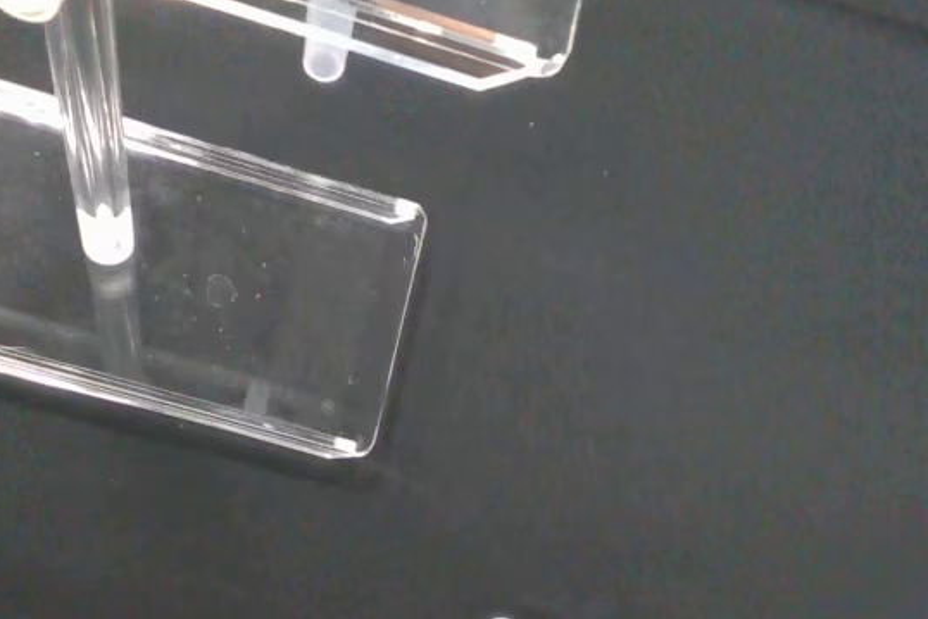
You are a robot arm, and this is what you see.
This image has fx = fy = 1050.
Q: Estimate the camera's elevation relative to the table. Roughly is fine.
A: ~320 millimeters.
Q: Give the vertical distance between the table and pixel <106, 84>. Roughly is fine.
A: ~96 millimeters.
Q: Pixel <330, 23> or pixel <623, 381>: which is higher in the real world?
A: Pixel <330, 23>.
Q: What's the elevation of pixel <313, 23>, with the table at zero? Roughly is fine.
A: ~178 millimeters.
